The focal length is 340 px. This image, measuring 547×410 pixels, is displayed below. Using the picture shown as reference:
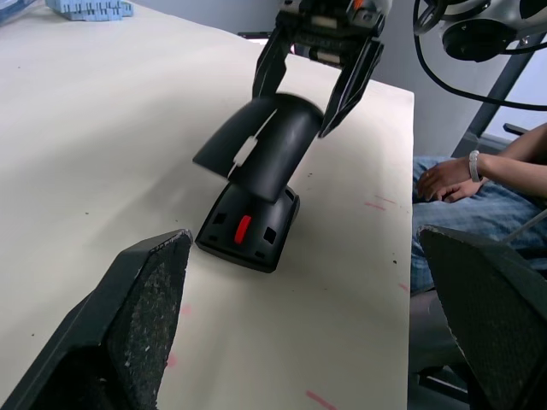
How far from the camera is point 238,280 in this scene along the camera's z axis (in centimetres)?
21.5

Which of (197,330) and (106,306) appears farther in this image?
(197,330)

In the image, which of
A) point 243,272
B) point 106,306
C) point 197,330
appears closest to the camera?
point 106,306

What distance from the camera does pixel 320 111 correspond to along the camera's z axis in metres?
0.233

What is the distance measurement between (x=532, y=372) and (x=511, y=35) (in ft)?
1.063

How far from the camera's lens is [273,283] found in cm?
22.0

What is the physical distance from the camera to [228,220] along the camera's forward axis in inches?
9.13

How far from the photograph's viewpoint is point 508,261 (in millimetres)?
71

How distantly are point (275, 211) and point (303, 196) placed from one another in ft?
0.235

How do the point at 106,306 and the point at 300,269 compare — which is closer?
the point at 106,306

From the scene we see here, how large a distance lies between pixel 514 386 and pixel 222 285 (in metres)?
0.166

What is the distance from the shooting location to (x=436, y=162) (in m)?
1.011

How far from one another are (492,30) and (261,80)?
0.207 metres

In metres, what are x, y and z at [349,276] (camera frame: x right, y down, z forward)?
(0.052, 0.050, 0.241)

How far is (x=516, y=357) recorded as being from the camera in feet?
0.209

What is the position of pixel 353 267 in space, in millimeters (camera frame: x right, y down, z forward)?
(56, 45, 248)

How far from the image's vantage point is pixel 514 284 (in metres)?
0.065

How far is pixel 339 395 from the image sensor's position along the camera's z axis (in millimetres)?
170

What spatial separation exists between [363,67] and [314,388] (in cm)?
19.8

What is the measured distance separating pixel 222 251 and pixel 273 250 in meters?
0.034

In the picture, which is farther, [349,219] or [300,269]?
[349,219]

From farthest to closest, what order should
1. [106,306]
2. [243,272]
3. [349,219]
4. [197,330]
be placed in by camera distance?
1. [349,219]
2. [243,272]
3. [197,330]
4. [106,306]

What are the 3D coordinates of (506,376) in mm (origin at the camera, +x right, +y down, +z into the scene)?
(46, 34, 66)
